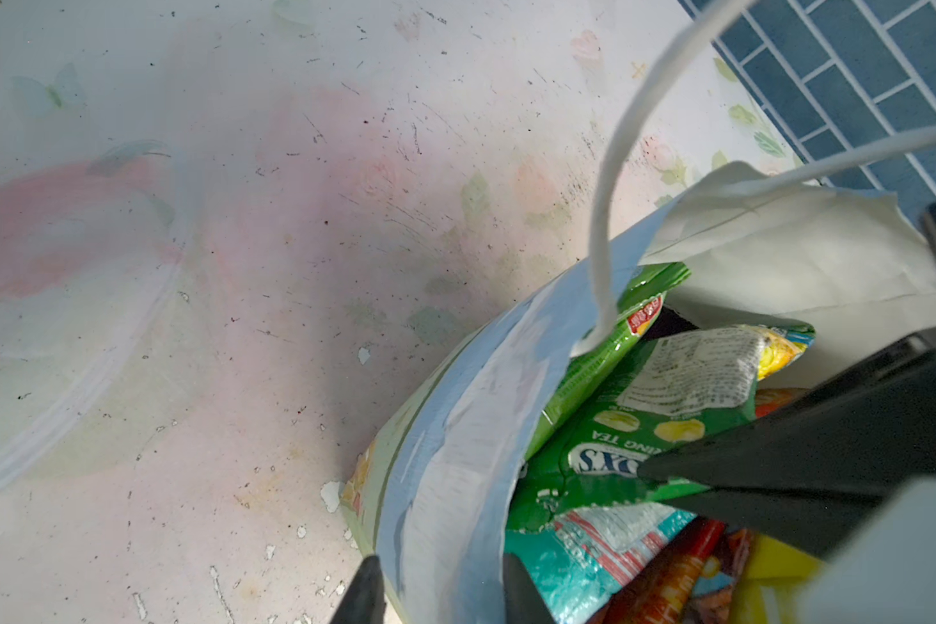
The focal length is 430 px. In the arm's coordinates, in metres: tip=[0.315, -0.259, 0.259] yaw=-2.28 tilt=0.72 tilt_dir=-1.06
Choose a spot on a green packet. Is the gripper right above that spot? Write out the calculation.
Green packet: at (647, 298)
Spot straight below the gripper: (417, 535)
Gap right in the picture ≈ 0.119 m
Gap up in the picture ≈ 0.077 m
Picture right, in the arm's axes = (cos(yaw), sin(yaw)) = (cos(-2.28), sin(-2.28)) = (-0.651, -0.759)
Picture up, in the arm's axes = (-sin(yaw), cos(yaw)) = (0.759, -0.651)
Move = gap right * picture right + gap up * picture up = 0.119 * (-0.651, -0.759) + 0.077 * (0.759, -0.651) = (-0.019, -0.140) m
Goal = tip + move = (0.315, -0.259) + (-0.019, -0.140) = (0.296, -0.399) m
Length of the move = sqrt((-0.019)^2 + (-0.140)^2) = 0.141 m
Lined up (within 0.02 m)? 0.141 >= 0.02, so no
